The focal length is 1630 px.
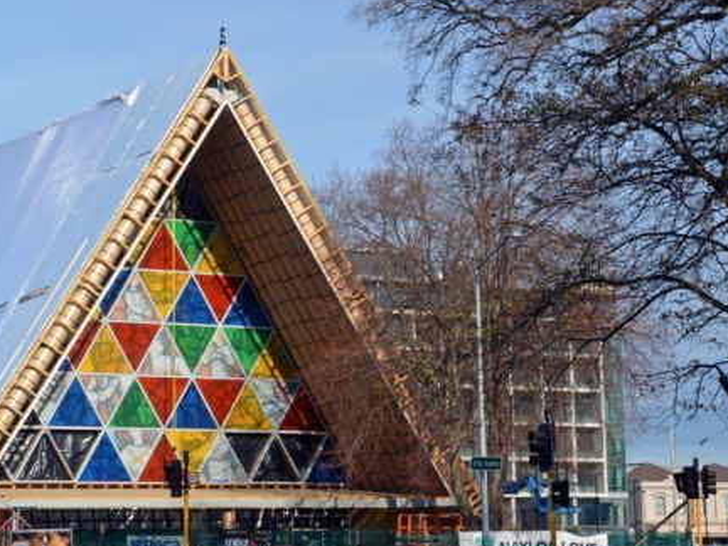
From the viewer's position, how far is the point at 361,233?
2121 inches

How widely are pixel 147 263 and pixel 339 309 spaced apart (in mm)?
7674

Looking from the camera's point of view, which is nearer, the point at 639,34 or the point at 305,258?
the point at 639,34

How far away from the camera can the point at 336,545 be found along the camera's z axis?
50375 mm

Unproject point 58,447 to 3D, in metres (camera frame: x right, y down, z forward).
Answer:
(-9.87, 5.63, 52.47)

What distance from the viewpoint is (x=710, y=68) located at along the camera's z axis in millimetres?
19804

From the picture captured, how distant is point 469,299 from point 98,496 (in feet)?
44.1

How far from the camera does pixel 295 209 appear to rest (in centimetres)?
5159

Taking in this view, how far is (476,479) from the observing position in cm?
5432

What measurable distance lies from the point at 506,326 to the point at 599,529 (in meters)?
29.8

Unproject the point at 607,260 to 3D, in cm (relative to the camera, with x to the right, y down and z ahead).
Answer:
(385, -20, 2576)

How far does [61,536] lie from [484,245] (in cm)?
1630

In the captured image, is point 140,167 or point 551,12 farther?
point 140,167

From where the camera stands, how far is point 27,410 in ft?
157

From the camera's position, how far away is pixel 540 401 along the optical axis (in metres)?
46.3

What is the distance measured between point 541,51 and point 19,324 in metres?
32.6

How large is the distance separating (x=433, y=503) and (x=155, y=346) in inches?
421

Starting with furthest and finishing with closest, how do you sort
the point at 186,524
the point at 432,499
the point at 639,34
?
the point at 432,499 > the point at 186,524 > the point at 639,34

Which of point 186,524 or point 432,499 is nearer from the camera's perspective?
point 186,524

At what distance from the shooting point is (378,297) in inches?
2145

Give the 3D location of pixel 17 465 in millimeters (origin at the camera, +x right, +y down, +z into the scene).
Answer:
(-11066, 6165, 51933)

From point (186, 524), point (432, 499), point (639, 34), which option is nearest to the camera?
point (639, 34)

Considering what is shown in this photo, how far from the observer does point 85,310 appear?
162ft
